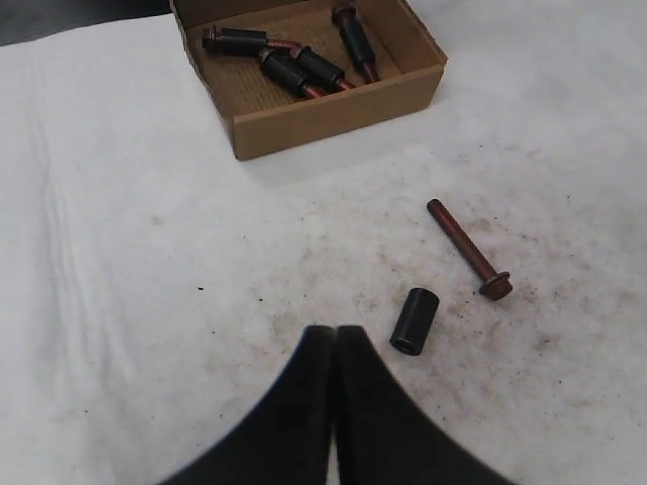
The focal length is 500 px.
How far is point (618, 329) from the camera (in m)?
0.293
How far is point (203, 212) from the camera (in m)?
0.313
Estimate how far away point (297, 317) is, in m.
0.281
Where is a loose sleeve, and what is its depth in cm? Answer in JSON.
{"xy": [413, 321], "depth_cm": 26.9}
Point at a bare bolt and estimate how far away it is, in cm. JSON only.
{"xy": [467, 250], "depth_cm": 30.5}
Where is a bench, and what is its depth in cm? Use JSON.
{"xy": [153, 304], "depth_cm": 27.9}
